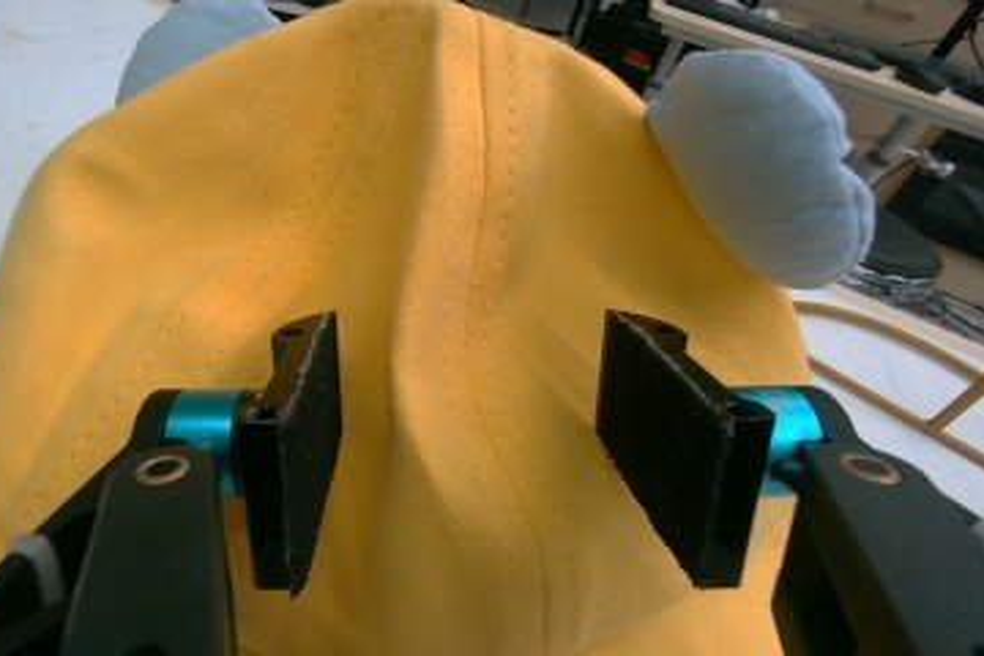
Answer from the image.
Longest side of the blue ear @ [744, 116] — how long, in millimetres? Looks like 42 millimetres.
